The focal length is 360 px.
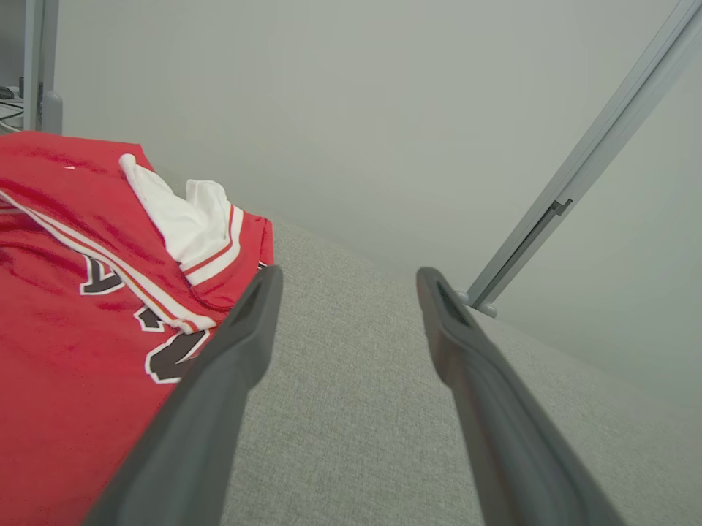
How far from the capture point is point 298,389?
0.24 metres

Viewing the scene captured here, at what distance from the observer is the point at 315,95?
62.2 centimetres

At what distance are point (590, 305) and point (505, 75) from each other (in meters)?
0.48

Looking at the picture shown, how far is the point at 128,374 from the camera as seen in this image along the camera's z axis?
18.2cm

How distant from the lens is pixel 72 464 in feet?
0.46

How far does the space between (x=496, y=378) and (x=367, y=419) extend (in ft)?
0.64

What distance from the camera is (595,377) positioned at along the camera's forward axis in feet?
1.41

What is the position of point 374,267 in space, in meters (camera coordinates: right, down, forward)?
(0.030, 0.006, 0.432)

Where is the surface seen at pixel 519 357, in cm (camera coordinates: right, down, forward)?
(18.6, 10.4, 39.0)

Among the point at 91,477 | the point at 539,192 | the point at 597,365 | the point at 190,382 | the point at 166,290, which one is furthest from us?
the point at 597,365

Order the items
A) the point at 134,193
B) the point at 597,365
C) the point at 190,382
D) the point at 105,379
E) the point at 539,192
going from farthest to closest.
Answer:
the point at 597,365
the point at 539,192
the point at 134,193
the point at 105,379
the point at 190,382

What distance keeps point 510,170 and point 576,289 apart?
0.28 meters

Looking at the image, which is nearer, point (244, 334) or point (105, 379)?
point (244, 334)

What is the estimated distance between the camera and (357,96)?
608 millimetres

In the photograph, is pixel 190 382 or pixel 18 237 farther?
pixel 18 237

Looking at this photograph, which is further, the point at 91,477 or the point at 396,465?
the point at 396,465

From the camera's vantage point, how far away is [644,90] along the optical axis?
52.2cm

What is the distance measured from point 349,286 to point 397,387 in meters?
0.12

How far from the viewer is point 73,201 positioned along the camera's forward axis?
0.760 ft

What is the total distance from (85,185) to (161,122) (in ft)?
1.72

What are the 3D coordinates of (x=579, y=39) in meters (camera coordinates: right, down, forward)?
(0.345, -0.338, 0.508)

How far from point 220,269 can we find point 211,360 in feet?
0.69

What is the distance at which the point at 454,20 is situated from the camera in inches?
20.90
